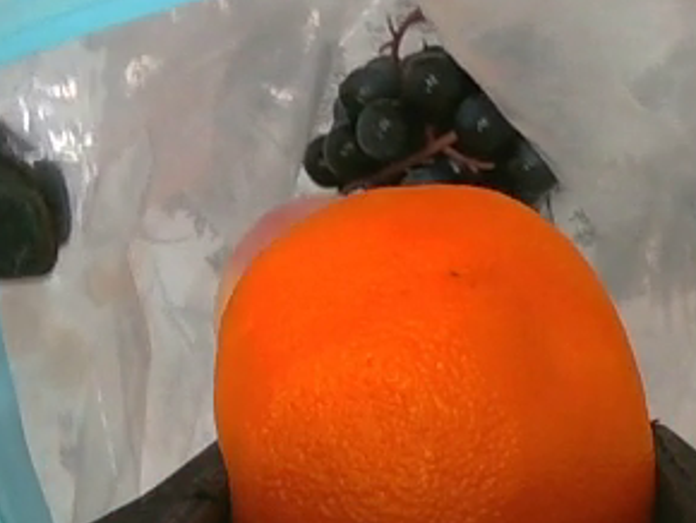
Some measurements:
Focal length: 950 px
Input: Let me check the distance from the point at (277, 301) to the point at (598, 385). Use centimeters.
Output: about 4.0 centimeters
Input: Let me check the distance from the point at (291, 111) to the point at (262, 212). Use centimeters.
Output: about 4.0 centimeters
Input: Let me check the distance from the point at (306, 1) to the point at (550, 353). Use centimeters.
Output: about 28.8 centimeters
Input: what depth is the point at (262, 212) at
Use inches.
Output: about 14.7 inches
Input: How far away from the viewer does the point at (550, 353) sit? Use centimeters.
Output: about 10.6 centimeters
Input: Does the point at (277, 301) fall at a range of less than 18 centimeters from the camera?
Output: yes
